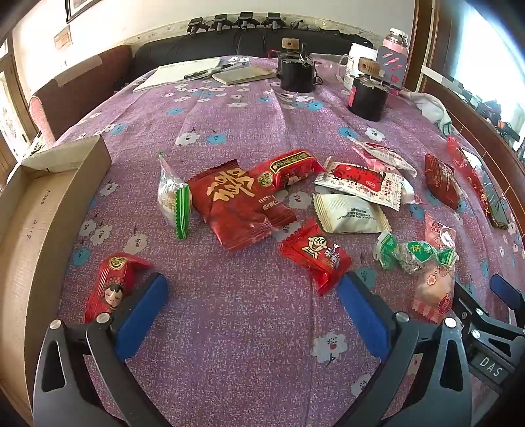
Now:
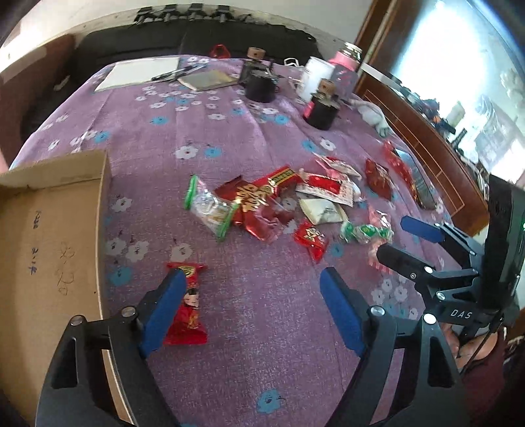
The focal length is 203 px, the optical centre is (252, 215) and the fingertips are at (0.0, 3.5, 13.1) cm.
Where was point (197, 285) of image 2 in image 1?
[122, 282]
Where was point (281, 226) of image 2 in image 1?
[270, 228]
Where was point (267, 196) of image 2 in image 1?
[259, 185]
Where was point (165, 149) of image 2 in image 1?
[168, 136]
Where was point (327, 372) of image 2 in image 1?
out of view
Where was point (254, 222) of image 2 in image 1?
[221, 216]
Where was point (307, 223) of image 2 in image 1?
[315, 228]
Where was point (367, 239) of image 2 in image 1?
[417, 266]
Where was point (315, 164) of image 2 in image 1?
[351, 153]
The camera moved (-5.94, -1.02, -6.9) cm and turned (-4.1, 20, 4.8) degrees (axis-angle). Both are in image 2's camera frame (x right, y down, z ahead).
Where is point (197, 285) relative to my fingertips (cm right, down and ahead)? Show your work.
Match in image 1: (122, 282)
Lens distortion: too large to triangulate
Estimated depth ≈ 13.5 cm
Right of the camera ≈ -4.0 cm
Down from the camera ≈ 5.0 cm
From the fingertips = (right, down, depth) − fingertips = (-4.0, 5.0, 13.5) − (0.0, 3.5, 13.1) = (-4.0, 1.5, 0.4) cm
Between the fingers? maybe
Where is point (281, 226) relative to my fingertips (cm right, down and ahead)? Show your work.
Match in image 1: (270, 228)
Lens distortion: small
With the camera's turn undone = (270, 228) rotated by (4.1, -20, -4.8) degrees = (198, 215)
Disparity in x = 198 − 281 = -83 px
Pixels from centre = 198 − 252 = -54 px
Depth = (focal length × move right − pixels from centre × move ahead) ÷ disparity = (203 × (-5.94) − (-54) × (-6.9)) ÷ (-83) = (-1205.82 − 372.6) ÷ (-83) = -1578.42 ÷ (-83) = 19.0 cm
Right of the camera = (x − centre x) × depth ÷ focal length = (281 − 252) × 19.0 ÷ 203 = 2.7 cm
Down from the camera = (y − centre y) × depth ÷ focal length = (226 − 215) × 19.0 ÷ 203 = 1.0 cm
From the fingertips = (right, down, depth) − fingertips = (2.7, 1.0, 19.0) − (0.0, 3.5, 13.1) = (2.7, -2.5, 5.9) cm
Between the fingers? no
